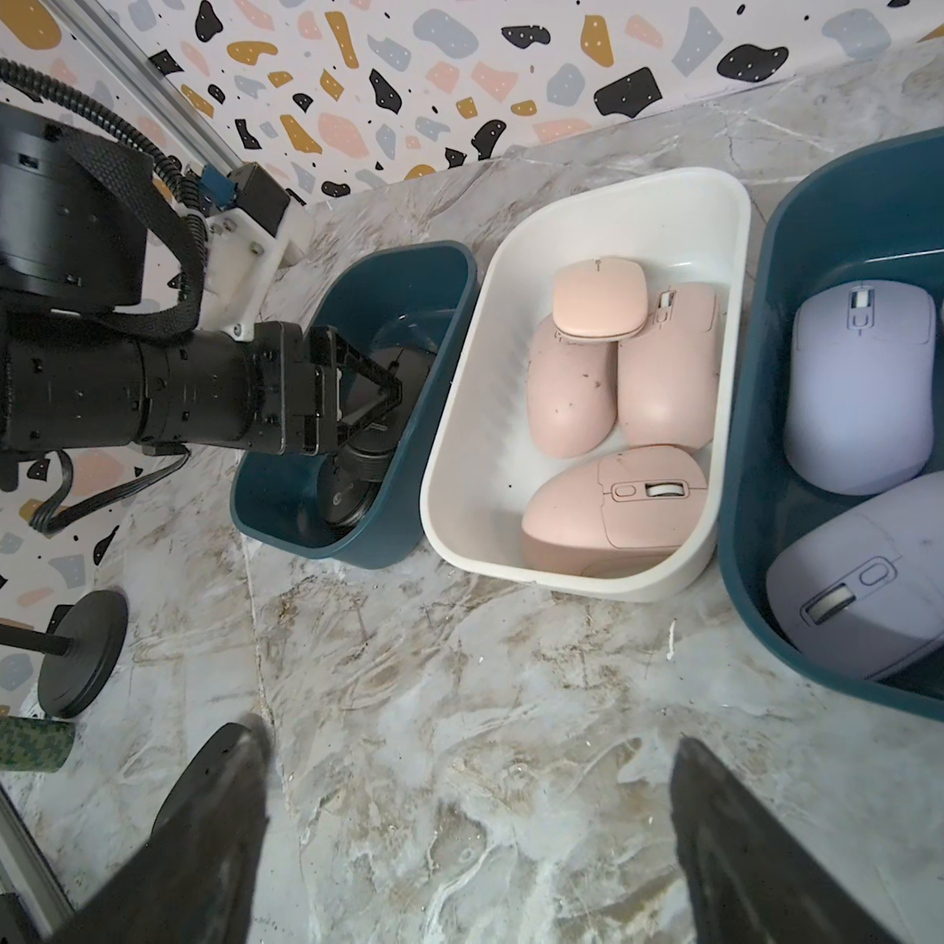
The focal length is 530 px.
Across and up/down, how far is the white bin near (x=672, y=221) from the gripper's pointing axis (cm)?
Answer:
Right: 12.6 cm; up: 6.9 cm.
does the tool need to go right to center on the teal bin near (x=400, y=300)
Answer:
No.
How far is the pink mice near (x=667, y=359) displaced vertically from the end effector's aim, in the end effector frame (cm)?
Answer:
Up: 0.7 cm.
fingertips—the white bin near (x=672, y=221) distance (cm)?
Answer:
About 33.8 cm.
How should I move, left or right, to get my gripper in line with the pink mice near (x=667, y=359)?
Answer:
Right.
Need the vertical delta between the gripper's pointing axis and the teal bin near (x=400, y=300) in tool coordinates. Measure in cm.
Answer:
Up: 0.2 cm.
